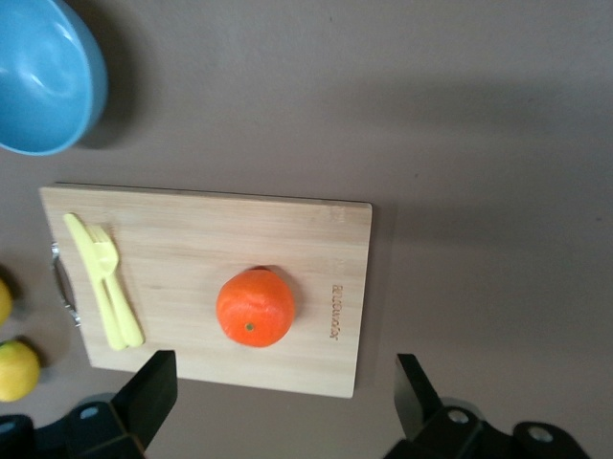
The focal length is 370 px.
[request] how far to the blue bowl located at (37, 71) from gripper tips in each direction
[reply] 8.9 inches to the left, 7.5 inches up and 6.8 inches forward to get there.
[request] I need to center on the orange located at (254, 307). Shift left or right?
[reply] Left, as far as I can tell.
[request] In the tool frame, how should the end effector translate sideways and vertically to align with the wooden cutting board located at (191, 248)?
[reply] The in-plane displacement from the gripper axis to the wooden cutting board located at (191, 248) amounts to 4.3 inches to the left and 1.1 inches up.
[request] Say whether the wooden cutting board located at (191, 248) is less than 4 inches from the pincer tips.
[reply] nope
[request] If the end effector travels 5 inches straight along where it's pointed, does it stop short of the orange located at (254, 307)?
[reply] yep
